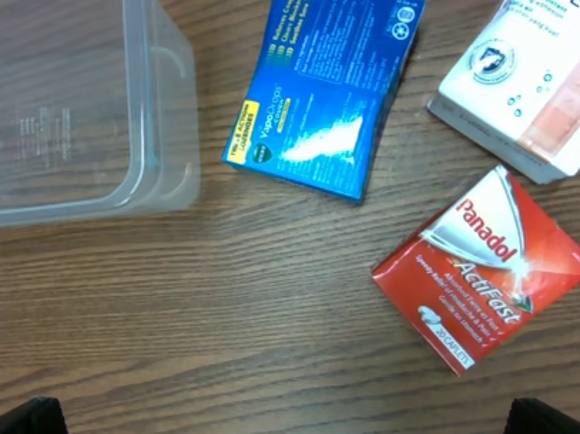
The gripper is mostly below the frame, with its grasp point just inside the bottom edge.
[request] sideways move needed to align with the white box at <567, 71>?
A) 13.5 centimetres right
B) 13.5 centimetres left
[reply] A
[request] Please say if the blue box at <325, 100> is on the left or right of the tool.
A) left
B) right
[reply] B
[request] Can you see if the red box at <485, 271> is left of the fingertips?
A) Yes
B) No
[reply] B
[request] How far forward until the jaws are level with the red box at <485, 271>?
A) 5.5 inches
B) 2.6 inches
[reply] A
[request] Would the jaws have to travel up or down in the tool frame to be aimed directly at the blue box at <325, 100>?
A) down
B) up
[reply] B
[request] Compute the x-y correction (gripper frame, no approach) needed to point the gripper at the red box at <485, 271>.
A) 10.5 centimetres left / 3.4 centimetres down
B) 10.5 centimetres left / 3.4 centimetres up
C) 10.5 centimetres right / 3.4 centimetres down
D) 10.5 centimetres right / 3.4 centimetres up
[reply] C
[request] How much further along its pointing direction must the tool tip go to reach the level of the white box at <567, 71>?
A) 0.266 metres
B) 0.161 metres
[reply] B
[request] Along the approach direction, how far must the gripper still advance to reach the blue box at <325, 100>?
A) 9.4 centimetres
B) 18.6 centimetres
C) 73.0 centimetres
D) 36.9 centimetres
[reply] B
